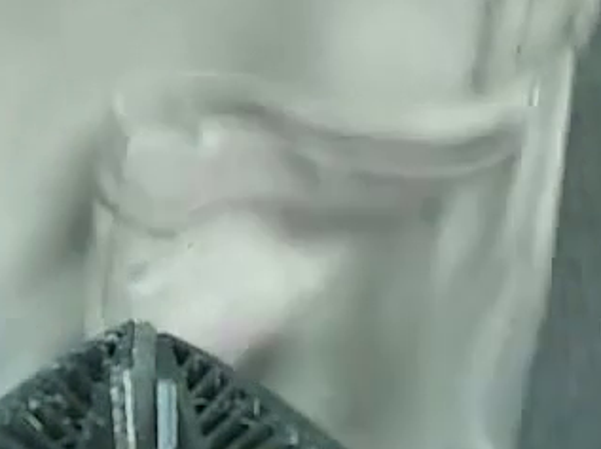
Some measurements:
Kindly provide the distance between the point at column 16, row 71 and the point at column 565, row 196. Measure in millimetres.
=> About 128 mm
Calculate the distance from the point at column 110, row 351 to the point at column 507, row 71. Measure in millimetres.
=> About 104 mm
What depth does the camera see the point at column 565, row 196 at in millimetres?
=> About 212 mm
How far back from the lens is the point at column 110, row 351 in millimetres?
=> About 119 mm
Is the point at column 21, row 442 nearer the camera than the point at column 211, row 55, or is it the reverse?
=> The point at column 21, row 442
Identify the one closer to the camera: the point at column 218, row 413 or the point at column 507, row 71.
=> The point at column 218, row 413
Please estimate how far the point at column 211, row 55 lies from the point at column 21, row 442. Measure in millimetres.
=> About 98 mm
